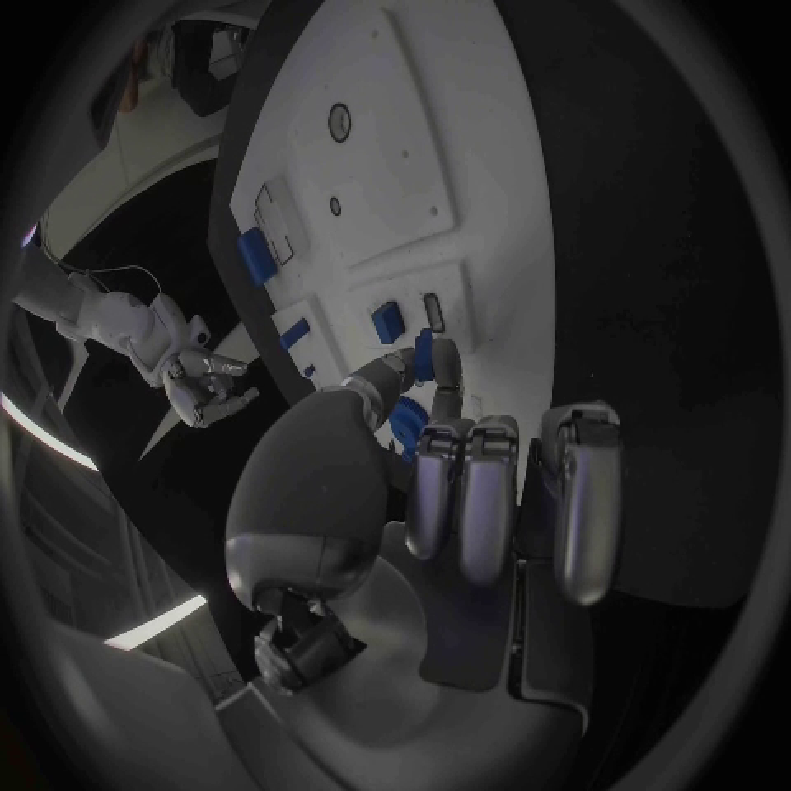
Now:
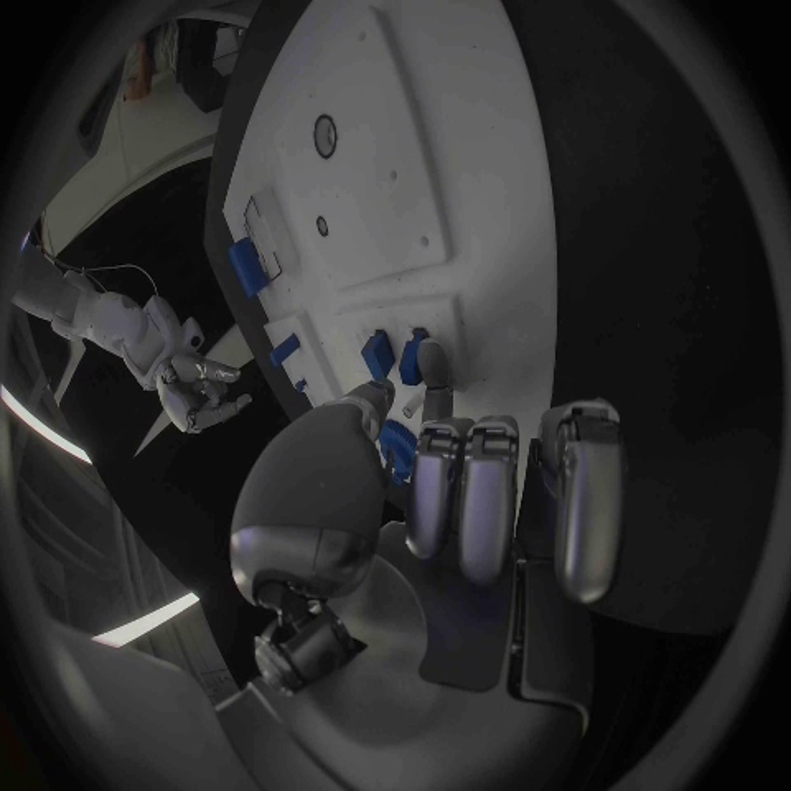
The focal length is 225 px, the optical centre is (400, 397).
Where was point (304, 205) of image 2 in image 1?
[315, 190]
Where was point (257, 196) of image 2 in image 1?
[270, 184]
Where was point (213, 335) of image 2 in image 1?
[219, 332]
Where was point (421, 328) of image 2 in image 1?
[430, 294]
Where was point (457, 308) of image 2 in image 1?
[464, 272]
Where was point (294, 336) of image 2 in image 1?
[303, 321]
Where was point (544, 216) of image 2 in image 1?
[538, 183]
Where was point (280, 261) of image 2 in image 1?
[292, 244]
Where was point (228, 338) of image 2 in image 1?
[234, 334]
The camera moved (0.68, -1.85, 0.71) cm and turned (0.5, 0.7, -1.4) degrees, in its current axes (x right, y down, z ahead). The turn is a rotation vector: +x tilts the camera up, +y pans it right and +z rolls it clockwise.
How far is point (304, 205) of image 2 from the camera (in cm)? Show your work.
Same point in image 1: (315, 190)
Lens distortion: too large to triangulate
Depth ≈ 13.4 cm
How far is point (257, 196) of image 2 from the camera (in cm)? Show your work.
Same point in image 1: (270, 184)
Lens distortion: too large to triangulate
Depth ≈ 14.7 cm
